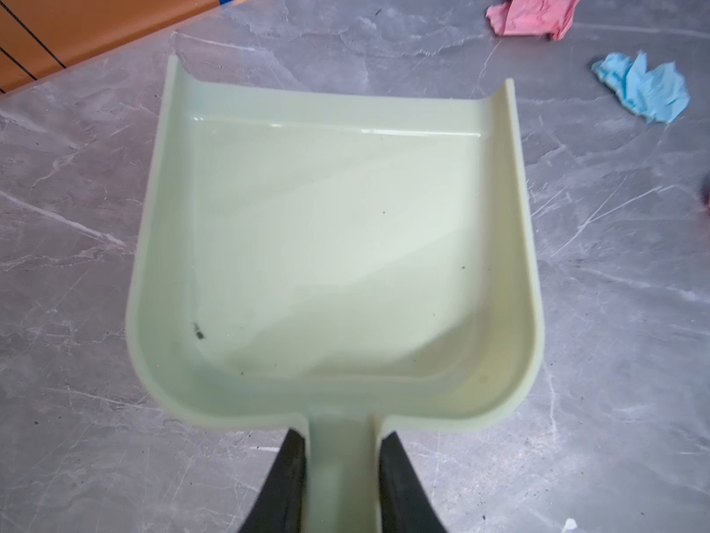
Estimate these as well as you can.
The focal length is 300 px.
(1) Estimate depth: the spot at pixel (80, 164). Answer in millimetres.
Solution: 293 mm
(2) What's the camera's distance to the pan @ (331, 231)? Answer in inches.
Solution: 5 in
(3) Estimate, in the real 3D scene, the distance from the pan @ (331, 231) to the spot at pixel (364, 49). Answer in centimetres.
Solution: 31 cm
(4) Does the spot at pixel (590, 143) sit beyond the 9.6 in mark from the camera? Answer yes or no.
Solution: Yes
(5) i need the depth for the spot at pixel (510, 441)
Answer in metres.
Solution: 0.25 m
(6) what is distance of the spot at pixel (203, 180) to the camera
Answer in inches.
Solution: 5 in
